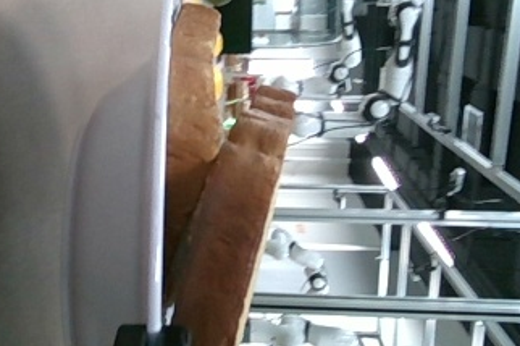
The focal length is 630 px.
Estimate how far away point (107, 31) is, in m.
0.442
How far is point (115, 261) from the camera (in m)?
0.165
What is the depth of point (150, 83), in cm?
18.7
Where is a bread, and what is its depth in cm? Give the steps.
Position in the image: (215, 267)
Opposite edges: (188, 237), (260, 254)
Span in the image = sqrt((260 - 188)^2 + (254 - 237)^2) = 74 px
Physical span ≈ 2.1 cm
Depth = focal length * physical span / span in the image = 630 * 2.1 / 74 = 17.9 cm
